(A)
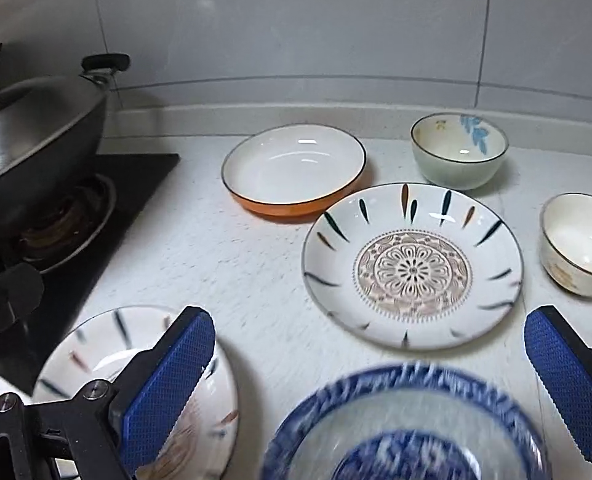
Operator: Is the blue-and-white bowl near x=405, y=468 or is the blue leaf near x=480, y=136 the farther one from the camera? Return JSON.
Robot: {"estimate": "blue leaf"}
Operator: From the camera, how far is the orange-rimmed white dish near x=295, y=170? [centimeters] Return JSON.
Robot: {"estimate_cm": 45.9}
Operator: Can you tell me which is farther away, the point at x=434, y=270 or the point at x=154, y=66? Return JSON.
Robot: {"estimate": "point at x=154, y=66"}
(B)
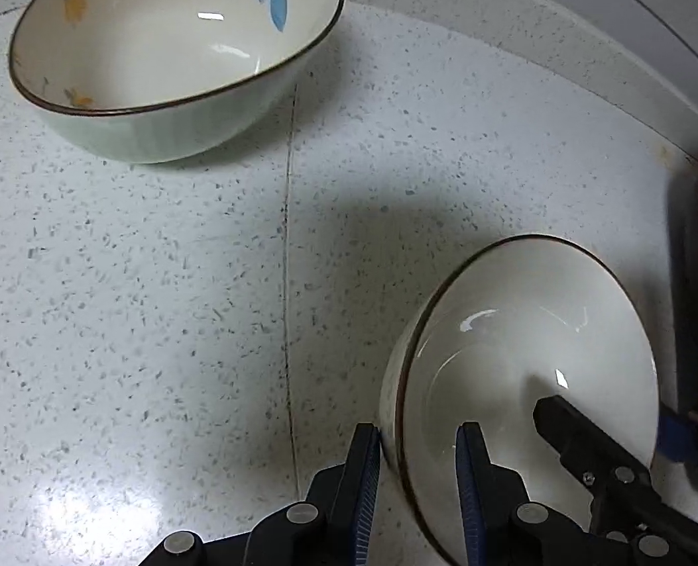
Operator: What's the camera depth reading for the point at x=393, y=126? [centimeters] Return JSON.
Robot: {"estimate_cm": 20.5}
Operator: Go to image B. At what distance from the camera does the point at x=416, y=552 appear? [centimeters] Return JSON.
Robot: {"estimate_cm": 15.6}
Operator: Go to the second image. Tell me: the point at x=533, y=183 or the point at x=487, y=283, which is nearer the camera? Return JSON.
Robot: {"estimate": "point at x=487, y=283"}
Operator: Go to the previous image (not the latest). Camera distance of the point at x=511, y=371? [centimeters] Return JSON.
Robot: {"estimate_cm": 25.3}
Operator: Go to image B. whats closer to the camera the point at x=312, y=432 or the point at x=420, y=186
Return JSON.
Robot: {"estimate": "point at x=312, y=432"}
